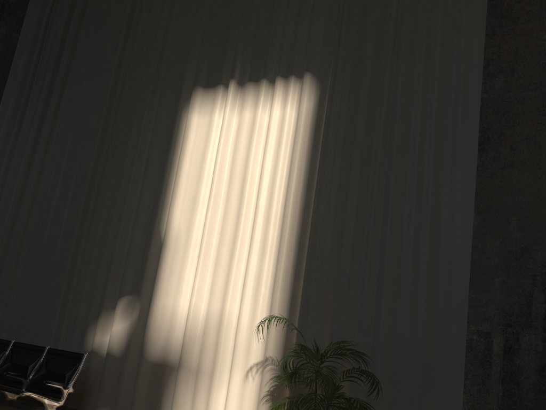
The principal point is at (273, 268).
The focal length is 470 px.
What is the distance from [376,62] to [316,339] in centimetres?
317

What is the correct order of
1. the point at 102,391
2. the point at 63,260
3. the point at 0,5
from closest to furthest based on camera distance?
1. the point at 102,391
2. the point at 63,260
3. the point at 0,5

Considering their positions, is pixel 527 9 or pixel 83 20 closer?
pixel 527 9

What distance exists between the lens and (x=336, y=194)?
16.8ft

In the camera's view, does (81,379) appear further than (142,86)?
No

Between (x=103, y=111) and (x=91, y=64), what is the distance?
41.2 inches

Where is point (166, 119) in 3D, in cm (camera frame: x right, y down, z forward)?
(-146, -203, 641)

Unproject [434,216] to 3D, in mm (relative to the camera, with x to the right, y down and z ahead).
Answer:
(1583, -509, 4600)

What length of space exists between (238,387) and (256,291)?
106 cm

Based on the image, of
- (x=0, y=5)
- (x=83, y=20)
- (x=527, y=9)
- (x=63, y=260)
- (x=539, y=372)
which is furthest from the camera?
(x=0, y=5)

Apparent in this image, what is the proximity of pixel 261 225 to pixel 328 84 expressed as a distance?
6.00ft

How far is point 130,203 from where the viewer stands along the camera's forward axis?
6.32m

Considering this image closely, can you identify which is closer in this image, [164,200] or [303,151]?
[303,151]

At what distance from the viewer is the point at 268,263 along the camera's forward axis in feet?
17.2

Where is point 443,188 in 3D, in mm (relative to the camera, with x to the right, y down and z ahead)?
(1680, -783, 4606)

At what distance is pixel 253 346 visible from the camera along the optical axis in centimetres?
507

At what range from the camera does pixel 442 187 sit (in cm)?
461

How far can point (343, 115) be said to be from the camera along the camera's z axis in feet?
17.4

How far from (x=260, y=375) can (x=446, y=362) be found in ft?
6.19

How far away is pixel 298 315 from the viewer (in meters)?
4.86

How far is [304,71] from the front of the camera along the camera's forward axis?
566 centimetres

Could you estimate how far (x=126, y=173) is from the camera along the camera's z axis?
650 centimetres

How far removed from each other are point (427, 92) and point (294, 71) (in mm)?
1657
